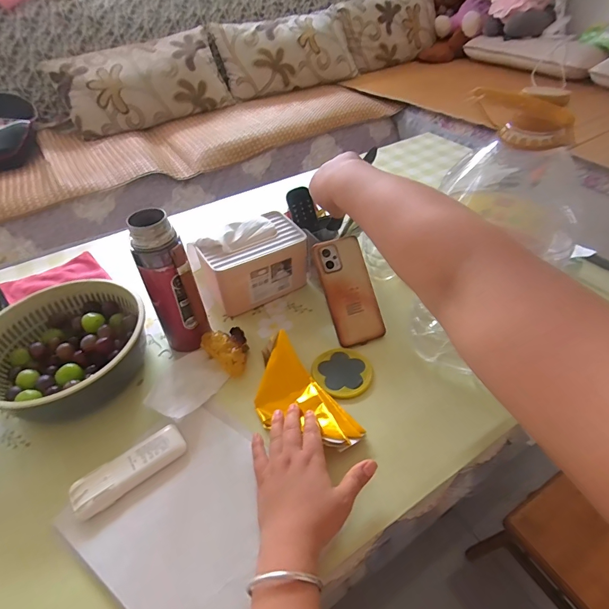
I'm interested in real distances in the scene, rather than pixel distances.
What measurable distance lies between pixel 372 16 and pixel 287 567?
7.435 ft

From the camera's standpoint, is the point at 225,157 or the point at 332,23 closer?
the point at 225,157

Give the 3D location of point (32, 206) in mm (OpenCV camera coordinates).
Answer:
(-788, -285, 1096)

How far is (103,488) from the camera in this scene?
41.9 centimetres

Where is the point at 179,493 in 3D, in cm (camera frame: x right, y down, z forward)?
(-14.0, 21.1, 42.3)

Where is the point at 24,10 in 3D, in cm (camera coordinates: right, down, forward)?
(-107.9, -113.2, 145.7)

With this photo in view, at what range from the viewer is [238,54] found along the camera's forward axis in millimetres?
1659

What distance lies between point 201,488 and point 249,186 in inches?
46.08

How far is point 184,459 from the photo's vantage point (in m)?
0.451

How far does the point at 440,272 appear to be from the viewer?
300mm

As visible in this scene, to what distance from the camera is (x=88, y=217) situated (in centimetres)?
116.7

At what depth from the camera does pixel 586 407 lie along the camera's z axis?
0.198 metres

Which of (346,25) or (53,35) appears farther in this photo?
(346,25)

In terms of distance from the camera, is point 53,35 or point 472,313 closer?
point 472,313

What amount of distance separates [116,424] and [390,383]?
38.9cm

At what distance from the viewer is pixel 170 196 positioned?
1258 mm

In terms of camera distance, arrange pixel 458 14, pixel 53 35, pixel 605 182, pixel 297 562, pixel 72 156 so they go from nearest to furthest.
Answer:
1. pixel 297 562
2. pixel 605 182
3. pixel 72 156
4. pixel 53 35
5. pixel 458 14

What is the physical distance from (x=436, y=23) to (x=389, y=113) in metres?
0.933

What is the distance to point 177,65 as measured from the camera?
1495mm

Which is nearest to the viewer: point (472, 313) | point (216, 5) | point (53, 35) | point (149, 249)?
point (472, 313)

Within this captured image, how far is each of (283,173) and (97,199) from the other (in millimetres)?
659

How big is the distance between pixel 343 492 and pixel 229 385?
8.63 inches

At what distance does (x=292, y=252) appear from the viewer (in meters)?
0.625
